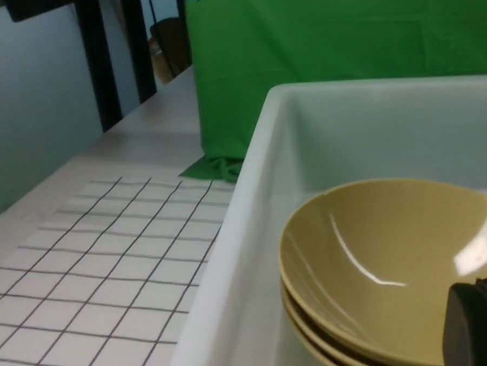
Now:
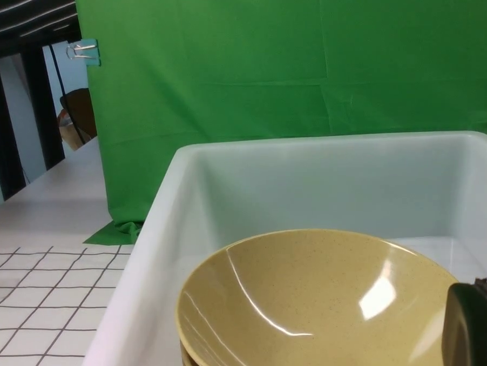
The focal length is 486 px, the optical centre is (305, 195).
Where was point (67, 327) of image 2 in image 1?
[166, 257]
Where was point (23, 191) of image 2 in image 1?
[121, 123]
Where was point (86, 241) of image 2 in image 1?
[180, 174]
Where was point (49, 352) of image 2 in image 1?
[151, 278]
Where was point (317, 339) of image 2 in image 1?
[407, 290]
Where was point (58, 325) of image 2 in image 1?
[157, 253]
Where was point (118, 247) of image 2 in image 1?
[210, 182]
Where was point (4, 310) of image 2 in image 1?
[110, 236]
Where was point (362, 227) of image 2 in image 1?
[453, 176]
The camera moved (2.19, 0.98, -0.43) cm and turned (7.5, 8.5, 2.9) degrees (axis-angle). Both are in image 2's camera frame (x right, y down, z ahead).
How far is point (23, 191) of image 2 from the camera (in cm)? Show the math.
Same point in image 1: (121, 123)
Lens distortion: small
Corrected for the turn = (121, 123) rotated by (-7.5, -8.5, -2.9) degrees = (33, 196)
Disparity in x = 33 − 23 = 10 px
Pixels from centre = 33 − 305 = -272 px
Depth = (focal length × move right − pixels from centre × move ahead) ÷ disparity = (486 × 2.19 − (-272) × (-0.43)) ÷ 10 = (1064.34 − 116.96) ÷ 10 = 947.38 ÷ 10 = 94.7 cm
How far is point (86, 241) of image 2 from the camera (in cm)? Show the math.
Same point in image 1: (180, 174)
Lens distortion: small
Corrected for the turn = (180, 174) rotated by (-7.5, -8.5, -2.9) degrees = (99, 247)
Disparity in x = 99 − 86 = 13 px
Pixels from centre = 99 − 305 = -206 px
Depth = (focal length × move right − pixels from centre × move ahead) ÷ disparity = (486 × 2.19 − (-206) × (-0.43)) ÷ 13 = (1064.34 − 88.58) ÷ 13 = 975.76 ÷ 13 = 75.1 cm
